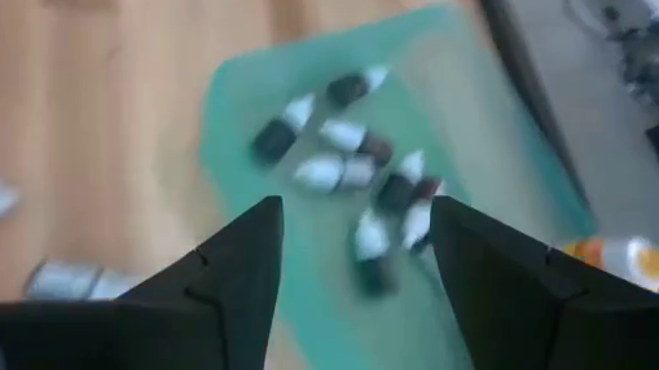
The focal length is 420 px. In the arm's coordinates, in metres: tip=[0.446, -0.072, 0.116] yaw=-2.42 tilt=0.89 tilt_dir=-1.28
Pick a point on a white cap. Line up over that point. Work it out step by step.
White cap: pixel (297, 113)
Spot straight below the gripper: (223, 268)
Error right in the image ≈ 0.032 m
Error up in the image ≈ 0.089 m
Image right, in the arm's axes = (cos(yaw), sin(yaw)) = (cos(-2.42), sin(-2.42)) = (-0.751, -0.661)
Image up, in the arm's axes = (-sin(yaw), cos(yaw)) = (0.661, -0.751)
Move = error right · image right + error up · image up = 0.032 · (-0.751, -0.661) + 0.089 · (0.661, -0.751) = (0.035, -0.088) m
Goal = tip + move = (0.446, -0.072) + (0.035, -0.088) = (0.481, -0.160) m
Distance to move = √(0.035² + (-0.088)²) = 0.095 m
Lined up before moving (within 0.02 m)? 0.095 ≥ 0.02, so no
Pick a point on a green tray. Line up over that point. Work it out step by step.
Green tray: pixel (447, 110)
Spot straight below the gripper: (223, 268)
Error right in the image ≈ 0.163 m
Error up in the image ≈ 0.128 m
Image right, in the arm's axes = (cos(yaw), sin(yaw)) = (cos(-2.42), sin(-2.42)) = (-0.751, -0.661)
Image up, in the arm's axes = (-sin(yaw), cos(yaw)) = (0.661, -0.751)
Move = error right · image right + error up · image up = 0.163 · (-0.751, -0.661) + 0.128 · (0.661, -0.751) = (-0.038, -0.204) m
Goal = tip + move = (0.446, -0.072) + (-0.038, -0.204) = (0.408, -0.276) m
Distance to move = √((-0.038)² + (-0.204)²) = 0.208 m
Lined up before moving (within 0.02 m)? 0.208 ≥ 0.02, so no
